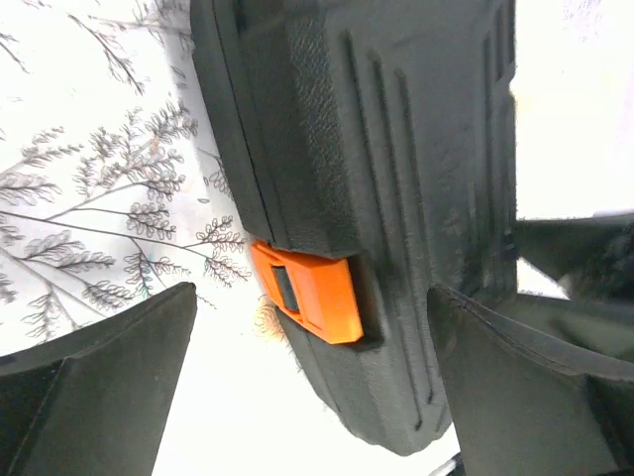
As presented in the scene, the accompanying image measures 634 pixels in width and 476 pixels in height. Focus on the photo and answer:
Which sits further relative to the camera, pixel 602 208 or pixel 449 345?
pixel 602 208

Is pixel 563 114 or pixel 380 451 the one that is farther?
pixel 563 114

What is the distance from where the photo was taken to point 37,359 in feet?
0.250

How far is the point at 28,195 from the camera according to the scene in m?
0.118

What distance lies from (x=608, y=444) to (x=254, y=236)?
0.145 m

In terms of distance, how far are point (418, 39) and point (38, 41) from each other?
0.117 m

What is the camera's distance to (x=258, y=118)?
12.3 centimetres

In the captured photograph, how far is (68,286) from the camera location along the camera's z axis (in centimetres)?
13.1

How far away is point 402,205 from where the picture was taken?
137 millimetres

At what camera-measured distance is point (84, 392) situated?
0.254 feet

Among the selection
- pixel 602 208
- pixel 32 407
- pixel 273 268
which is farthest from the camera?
pixel 602 208

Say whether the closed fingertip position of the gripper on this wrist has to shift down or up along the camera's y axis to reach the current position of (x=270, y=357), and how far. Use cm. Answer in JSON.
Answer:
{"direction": "down", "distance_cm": 4.1}

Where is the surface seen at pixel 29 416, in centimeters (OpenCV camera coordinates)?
(-4.8, 2.8, 6.3)

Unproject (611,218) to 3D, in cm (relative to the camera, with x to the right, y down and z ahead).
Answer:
(16.6, -1.4, 21.6)

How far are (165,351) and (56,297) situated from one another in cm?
4.6

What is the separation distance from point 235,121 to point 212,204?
4.3cm

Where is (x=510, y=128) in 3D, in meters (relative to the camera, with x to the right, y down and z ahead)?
(0.094, -0.056, 0.188)

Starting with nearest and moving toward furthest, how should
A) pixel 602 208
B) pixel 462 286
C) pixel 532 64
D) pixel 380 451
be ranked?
pixel 462 286
pixel 380 451
pixel 532 64
pixel 602 208

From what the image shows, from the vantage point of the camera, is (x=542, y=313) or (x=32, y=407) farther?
(x=542, y=313)

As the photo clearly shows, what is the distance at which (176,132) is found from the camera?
0.146 metres

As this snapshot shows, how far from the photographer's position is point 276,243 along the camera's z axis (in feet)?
0.480

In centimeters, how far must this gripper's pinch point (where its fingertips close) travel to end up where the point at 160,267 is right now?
6.0

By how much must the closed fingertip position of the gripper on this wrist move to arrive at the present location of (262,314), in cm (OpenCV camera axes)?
(-2.5, 1.7, 4.2)

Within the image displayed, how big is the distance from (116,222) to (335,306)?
0.085 metres

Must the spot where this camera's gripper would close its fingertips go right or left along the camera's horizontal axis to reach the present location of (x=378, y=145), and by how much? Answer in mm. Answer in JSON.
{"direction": "right", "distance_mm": 23}

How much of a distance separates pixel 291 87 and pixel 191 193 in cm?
6.7

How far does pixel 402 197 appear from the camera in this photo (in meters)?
0.136
